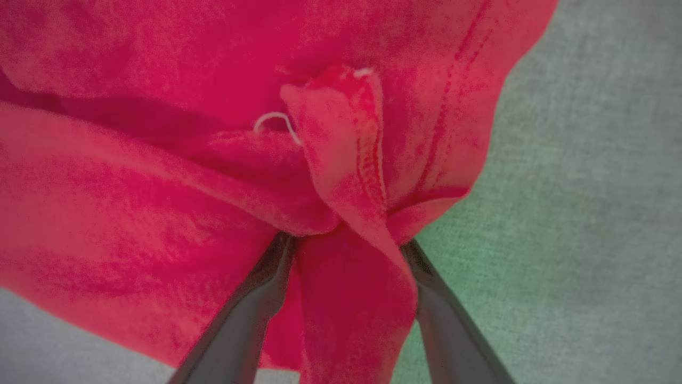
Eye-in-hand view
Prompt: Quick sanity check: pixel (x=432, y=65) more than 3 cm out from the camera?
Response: yes

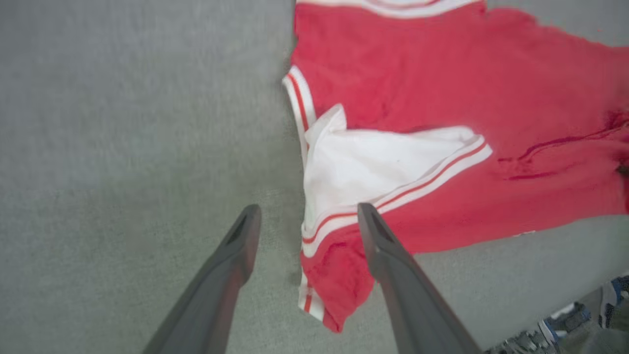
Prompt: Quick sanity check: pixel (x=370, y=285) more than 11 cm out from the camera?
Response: yes

